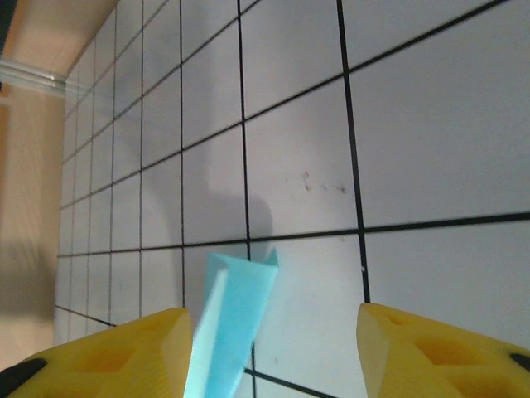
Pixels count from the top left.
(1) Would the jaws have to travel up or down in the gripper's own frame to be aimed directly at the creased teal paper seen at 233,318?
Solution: To aim directly at the creased teal paper seen at 233,318, the end effector must shift, in its own frame, down.
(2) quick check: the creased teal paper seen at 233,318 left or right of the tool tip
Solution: It's left for the creased teal paper seen at 233,318.
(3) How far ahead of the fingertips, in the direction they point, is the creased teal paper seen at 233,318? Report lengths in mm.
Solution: 121 mm in the pointing direction.
